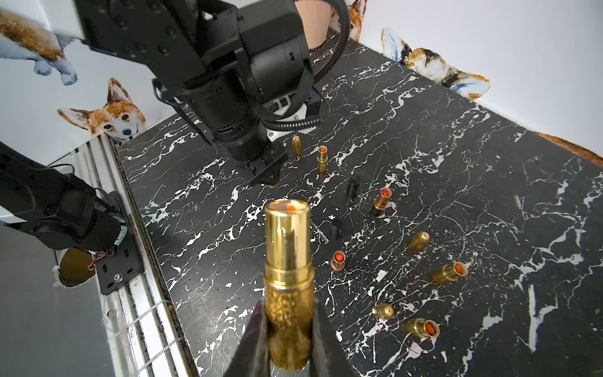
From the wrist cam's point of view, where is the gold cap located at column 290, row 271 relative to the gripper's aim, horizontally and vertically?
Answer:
0.001 m left, 0.035 m up
